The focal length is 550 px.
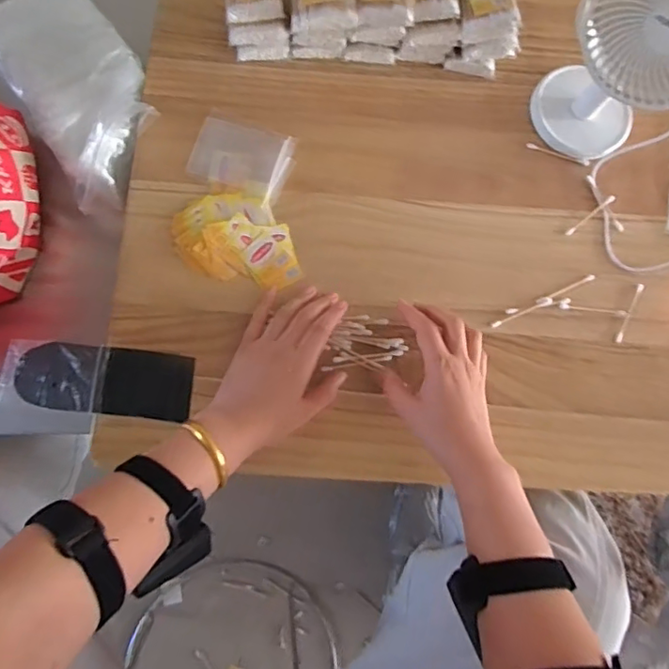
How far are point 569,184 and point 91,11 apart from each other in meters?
0.564

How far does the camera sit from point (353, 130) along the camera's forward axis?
0.602 m

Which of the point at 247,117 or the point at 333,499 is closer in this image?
the point at 247,117

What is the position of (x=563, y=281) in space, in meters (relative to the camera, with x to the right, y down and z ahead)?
(0.249, -0.059, 0.604)

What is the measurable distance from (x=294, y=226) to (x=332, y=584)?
735 mm

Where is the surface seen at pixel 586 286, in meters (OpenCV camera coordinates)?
(0.274, -0.054, 0.605)

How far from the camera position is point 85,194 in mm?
569

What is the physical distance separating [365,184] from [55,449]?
20.13 inches

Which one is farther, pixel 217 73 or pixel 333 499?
pixel 333 499

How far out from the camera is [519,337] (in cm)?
59.3

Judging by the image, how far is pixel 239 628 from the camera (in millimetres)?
1006

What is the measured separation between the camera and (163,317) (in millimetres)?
557

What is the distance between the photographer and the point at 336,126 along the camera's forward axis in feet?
1.963

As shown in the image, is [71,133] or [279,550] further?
[279,550]

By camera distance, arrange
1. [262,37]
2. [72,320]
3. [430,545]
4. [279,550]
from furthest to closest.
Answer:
[279,550] > [72,320] > [430,545] > [262,37]

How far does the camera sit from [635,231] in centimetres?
62.0

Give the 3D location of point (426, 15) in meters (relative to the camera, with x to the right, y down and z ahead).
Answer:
(0.095, -0.330, 0.545)

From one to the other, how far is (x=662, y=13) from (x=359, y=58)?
29.8 centimetres

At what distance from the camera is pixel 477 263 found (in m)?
0.606

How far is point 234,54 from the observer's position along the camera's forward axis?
0.590 metres

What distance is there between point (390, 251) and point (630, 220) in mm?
276

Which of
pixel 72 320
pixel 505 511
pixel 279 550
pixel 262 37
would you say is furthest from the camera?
pixel 279 550

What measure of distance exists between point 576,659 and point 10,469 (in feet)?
1.962
